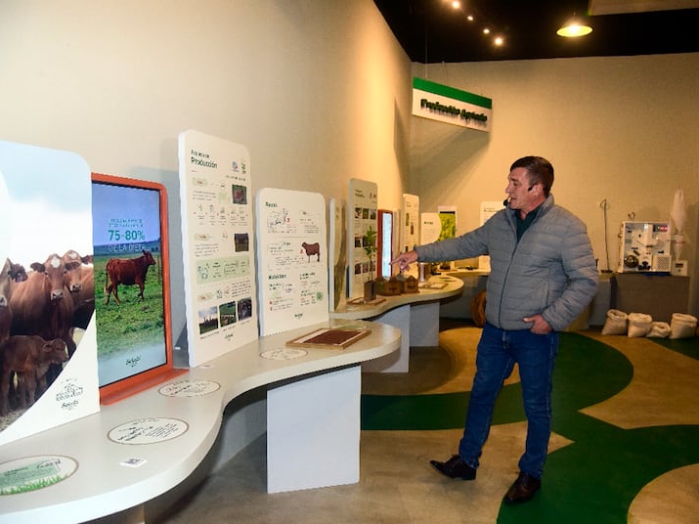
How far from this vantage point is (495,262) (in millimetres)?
2785

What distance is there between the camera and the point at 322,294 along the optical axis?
115 inches

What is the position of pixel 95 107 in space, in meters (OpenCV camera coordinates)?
(-0.90, -0.55, 1.95)

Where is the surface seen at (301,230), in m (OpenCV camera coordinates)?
(-0.24, -0.16, 2.76)

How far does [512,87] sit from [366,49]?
11.6 ft

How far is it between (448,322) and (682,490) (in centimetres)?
474

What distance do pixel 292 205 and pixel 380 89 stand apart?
360 centimetres

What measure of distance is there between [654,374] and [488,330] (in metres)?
3.04

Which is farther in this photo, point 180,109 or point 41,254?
point 180,109

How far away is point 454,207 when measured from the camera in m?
7.44

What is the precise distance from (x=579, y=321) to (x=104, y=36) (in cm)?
645

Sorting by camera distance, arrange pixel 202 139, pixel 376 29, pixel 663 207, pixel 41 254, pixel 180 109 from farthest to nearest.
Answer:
1. pixel 663 207
2. pixel 376 29
3. pixel 180 109
4. pixel 202 139
5. pixel 41 254

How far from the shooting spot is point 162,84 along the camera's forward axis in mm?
2301

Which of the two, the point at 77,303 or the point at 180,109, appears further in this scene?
the point at 180,109

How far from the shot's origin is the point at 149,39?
7.21 ft

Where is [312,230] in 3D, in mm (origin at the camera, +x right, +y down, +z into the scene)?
(-193, -165, 2838)

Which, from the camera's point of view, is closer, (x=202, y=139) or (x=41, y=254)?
(x=41, y=254)

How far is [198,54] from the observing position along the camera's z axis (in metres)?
2.53

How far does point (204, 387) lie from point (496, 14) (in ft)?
20.7

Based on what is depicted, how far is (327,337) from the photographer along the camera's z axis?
2470 millimetres

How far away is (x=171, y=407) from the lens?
5.13 feet

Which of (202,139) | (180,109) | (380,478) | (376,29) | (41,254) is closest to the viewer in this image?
(41,254)

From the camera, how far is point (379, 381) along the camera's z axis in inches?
182
